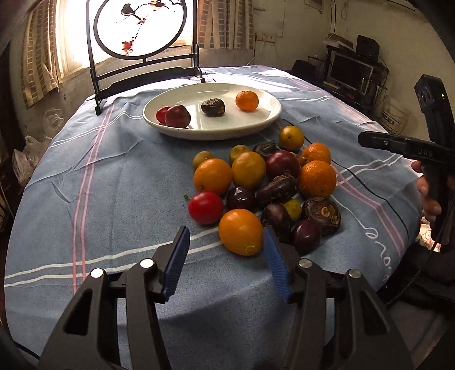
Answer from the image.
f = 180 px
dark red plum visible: YES.
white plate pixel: (215,133)
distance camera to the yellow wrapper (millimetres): Yellow wrapper not found.
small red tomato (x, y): (161,114)
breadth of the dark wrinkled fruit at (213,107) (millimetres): 44
